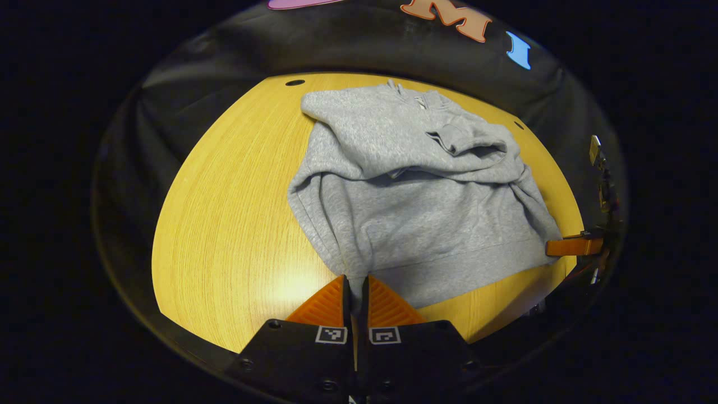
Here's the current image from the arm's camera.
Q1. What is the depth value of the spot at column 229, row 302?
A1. 4.8 in

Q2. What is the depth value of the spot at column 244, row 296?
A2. 5.1 in

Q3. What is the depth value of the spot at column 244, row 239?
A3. 6.3 in

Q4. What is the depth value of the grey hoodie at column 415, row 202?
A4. 7.6 in

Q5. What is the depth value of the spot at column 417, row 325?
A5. 2.6 in

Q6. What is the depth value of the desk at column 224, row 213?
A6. 6.7 in

